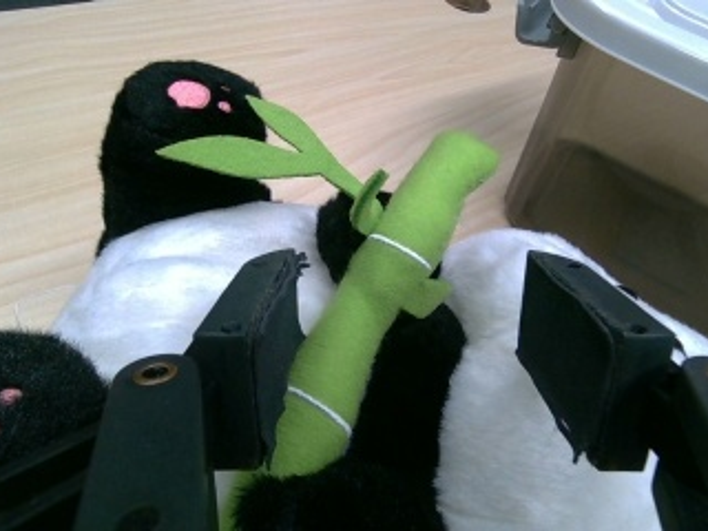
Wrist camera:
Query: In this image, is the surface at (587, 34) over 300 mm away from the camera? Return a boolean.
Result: false
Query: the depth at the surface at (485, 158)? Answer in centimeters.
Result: 11.2 cm
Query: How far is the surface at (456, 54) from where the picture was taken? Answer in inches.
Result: 16.3 in
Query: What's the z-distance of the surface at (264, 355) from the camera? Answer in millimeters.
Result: 73 mm
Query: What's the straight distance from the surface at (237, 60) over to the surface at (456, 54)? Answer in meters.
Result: 0.187 m
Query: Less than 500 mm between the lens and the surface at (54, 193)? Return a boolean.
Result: true
